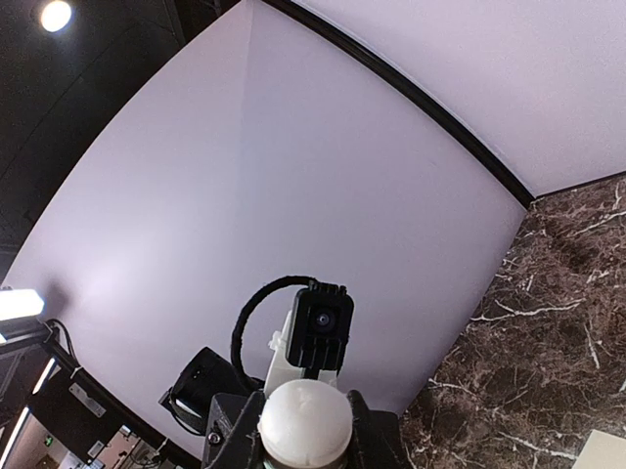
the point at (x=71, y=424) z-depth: 60.5 cm
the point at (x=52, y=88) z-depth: 212.1 cm
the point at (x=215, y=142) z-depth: 69.5 cm
